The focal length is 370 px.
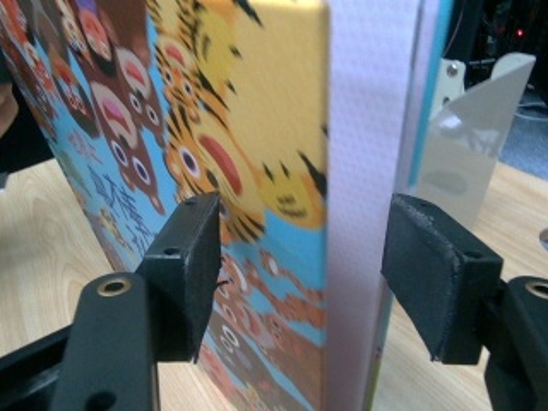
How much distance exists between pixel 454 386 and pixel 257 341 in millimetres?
179

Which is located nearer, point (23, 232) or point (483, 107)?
point (483, 107)

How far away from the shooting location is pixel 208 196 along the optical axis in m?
0.096

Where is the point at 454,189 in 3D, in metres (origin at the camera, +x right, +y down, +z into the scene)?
(0.134, -0.012, 0.279)

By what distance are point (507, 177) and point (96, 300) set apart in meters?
0.476

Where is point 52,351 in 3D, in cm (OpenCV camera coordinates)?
(-4.0, 2.6, 6.6)

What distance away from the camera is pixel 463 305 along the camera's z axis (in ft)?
0.237

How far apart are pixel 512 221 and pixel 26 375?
0.421 m

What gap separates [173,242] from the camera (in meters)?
0.074

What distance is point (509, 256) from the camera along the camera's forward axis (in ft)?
1.119

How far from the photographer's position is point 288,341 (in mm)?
131

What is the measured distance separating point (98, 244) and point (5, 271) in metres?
0.094

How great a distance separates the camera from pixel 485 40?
5.254 feet

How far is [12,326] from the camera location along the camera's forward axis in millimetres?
323

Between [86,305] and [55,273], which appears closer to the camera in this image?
[86,305]

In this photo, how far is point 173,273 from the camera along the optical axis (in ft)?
0.231
